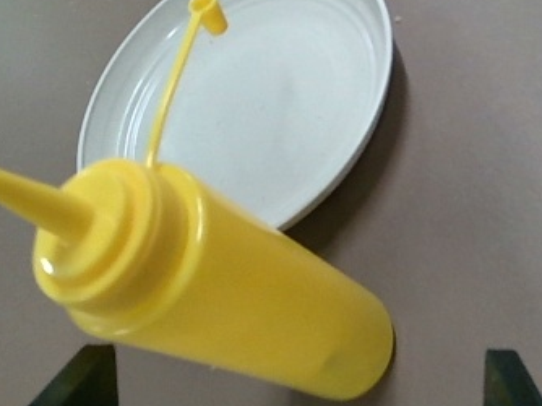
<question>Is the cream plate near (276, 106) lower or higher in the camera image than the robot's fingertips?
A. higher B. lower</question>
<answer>A.</answer>
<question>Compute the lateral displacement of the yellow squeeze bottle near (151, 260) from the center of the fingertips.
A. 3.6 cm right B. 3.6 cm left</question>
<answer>B.</answer>
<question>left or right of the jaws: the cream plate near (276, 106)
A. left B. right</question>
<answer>A.</answer>
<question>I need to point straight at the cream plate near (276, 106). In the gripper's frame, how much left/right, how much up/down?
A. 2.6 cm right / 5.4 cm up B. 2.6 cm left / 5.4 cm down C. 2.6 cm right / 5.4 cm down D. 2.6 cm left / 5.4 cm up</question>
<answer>D.</answer>
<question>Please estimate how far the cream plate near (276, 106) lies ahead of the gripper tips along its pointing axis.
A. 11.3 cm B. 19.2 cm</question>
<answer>B.</answer>
